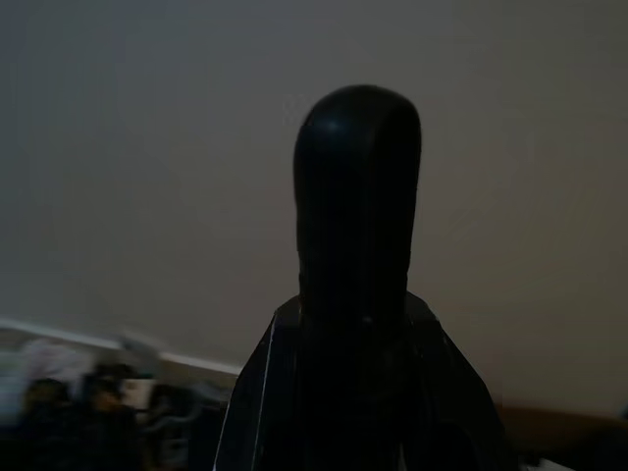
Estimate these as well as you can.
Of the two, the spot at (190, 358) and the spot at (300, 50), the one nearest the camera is the spot at (300, 50).
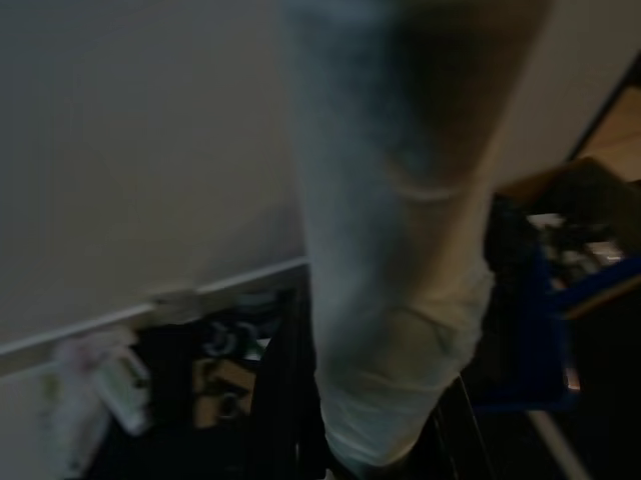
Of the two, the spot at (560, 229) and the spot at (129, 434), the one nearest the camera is the spot at (129, 434).
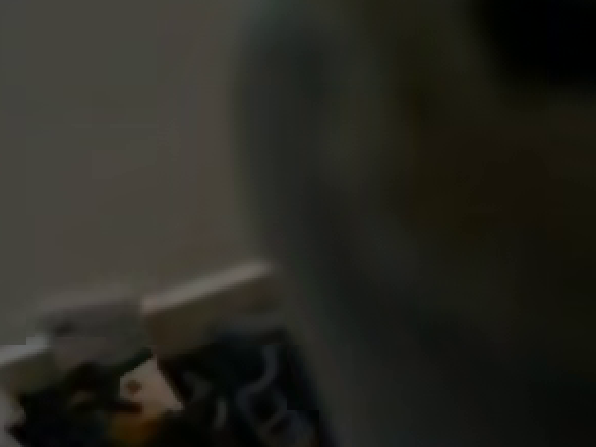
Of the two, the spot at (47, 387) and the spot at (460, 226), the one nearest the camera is the spot at (460, 226).
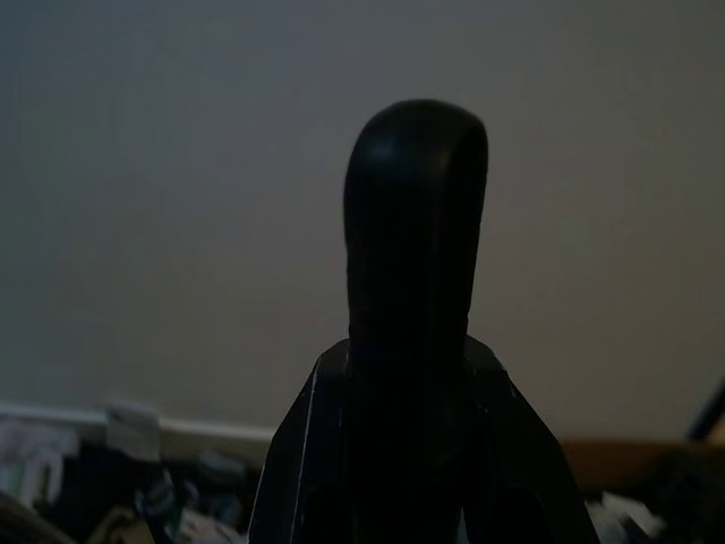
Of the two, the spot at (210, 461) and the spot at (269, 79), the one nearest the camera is the spot at (269, 79).
